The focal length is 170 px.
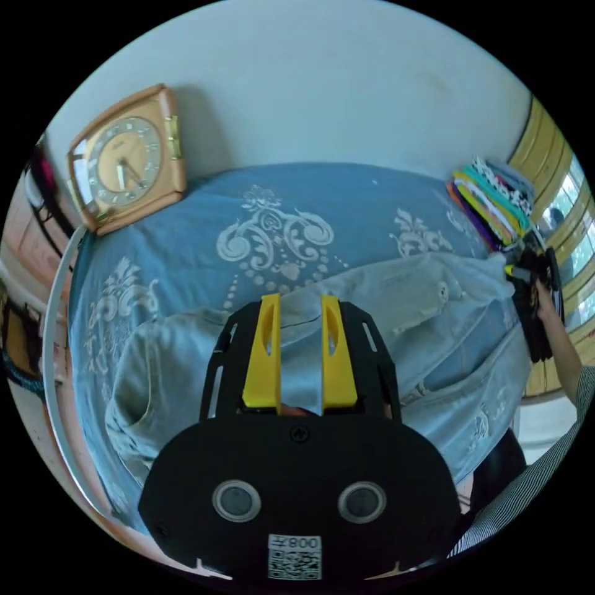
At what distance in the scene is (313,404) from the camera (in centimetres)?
24.6

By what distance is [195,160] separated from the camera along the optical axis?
42.7 cm

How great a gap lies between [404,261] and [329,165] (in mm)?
484

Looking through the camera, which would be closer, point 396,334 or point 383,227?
point 396,334

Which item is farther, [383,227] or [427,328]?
[383,227]

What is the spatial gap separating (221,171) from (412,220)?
70.0 cm

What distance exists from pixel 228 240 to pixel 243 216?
86 mm

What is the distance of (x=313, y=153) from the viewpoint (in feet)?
1.761

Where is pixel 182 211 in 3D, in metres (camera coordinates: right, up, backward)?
(-0.352, 0.274, -0.413)

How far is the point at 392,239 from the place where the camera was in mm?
431

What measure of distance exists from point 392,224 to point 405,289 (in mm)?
229

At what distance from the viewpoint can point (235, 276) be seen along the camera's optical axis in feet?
1.146

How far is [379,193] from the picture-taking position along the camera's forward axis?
0.518 metres

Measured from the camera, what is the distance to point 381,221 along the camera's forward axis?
455mm

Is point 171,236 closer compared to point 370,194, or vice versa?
point 171,236

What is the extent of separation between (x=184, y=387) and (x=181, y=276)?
0.238 metres

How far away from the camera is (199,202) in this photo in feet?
1.405

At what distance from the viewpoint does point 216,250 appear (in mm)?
370

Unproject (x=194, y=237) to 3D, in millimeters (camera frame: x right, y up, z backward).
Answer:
(-266, 166, -379)

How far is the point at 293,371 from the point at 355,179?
66.3cm

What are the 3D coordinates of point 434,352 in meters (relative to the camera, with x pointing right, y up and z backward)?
(0.290, -0.109, -0.301)
